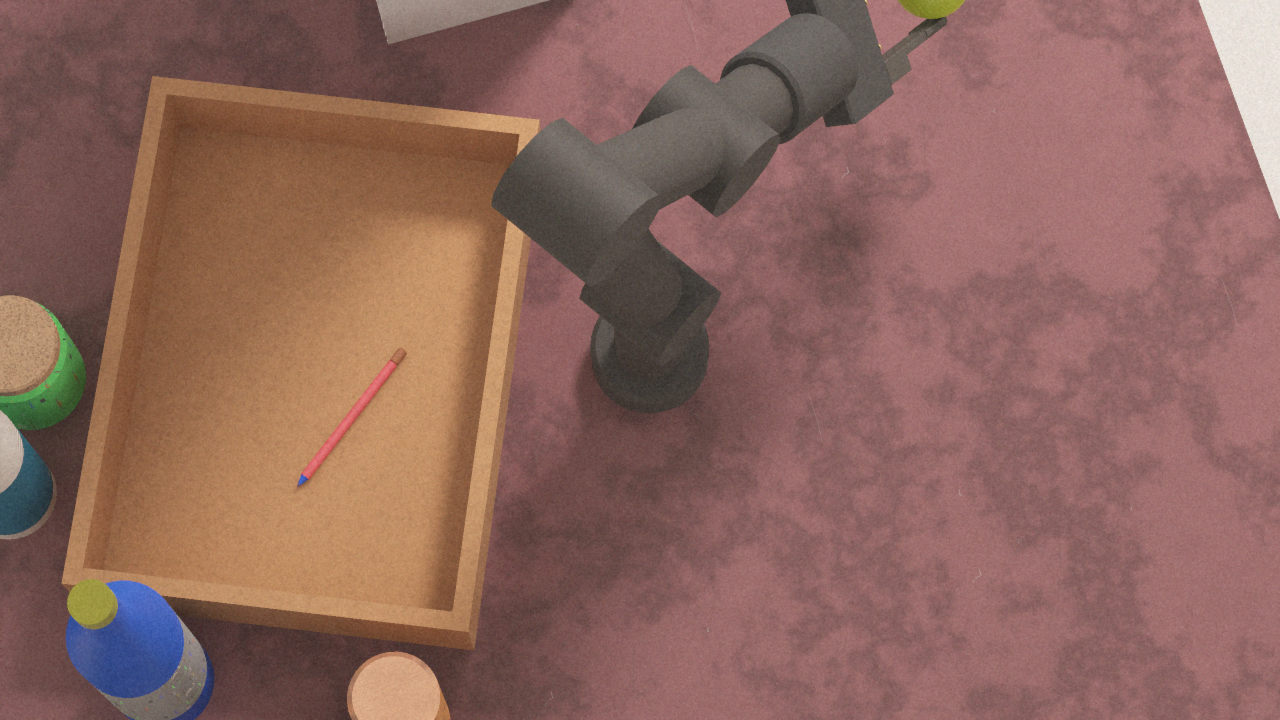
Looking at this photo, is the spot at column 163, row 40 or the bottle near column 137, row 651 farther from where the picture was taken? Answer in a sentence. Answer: The spot at column 163, row 40 lies farther out.
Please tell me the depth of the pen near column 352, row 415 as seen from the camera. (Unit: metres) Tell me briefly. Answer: Close to 2.22 metres.
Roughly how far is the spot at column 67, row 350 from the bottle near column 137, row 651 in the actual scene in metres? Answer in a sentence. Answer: My estimate is 0.30 metres.
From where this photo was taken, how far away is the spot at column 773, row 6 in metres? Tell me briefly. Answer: 2.32 metres from the camera.
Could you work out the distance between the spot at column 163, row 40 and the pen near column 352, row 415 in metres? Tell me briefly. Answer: Around 0.35 metres, point to point.
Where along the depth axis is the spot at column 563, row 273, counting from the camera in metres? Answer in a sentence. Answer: I'd say 2.26 metres.
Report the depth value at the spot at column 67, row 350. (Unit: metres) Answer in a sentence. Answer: It's 2.16 metres away.
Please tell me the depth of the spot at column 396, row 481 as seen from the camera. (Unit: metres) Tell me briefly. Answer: 2.21 metres.
